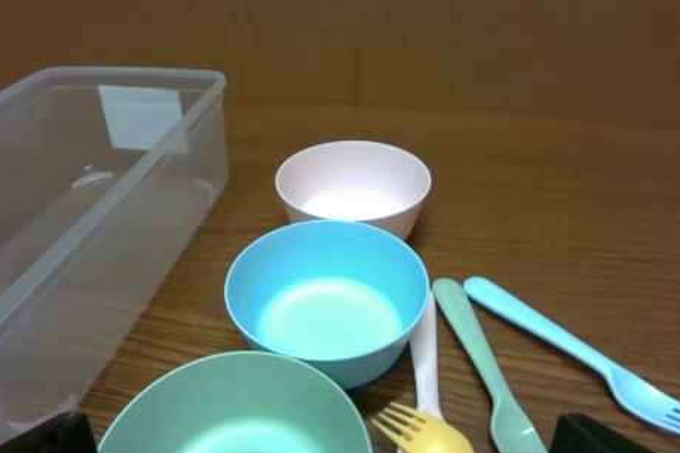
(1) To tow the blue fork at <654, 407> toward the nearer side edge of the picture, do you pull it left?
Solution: No.
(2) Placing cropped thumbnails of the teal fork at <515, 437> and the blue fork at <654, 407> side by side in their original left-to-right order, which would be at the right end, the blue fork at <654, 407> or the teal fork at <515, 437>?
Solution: The blue fork.
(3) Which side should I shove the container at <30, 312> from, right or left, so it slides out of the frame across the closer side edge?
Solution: Right.
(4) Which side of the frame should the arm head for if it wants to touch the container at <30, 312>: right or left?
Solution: Left.
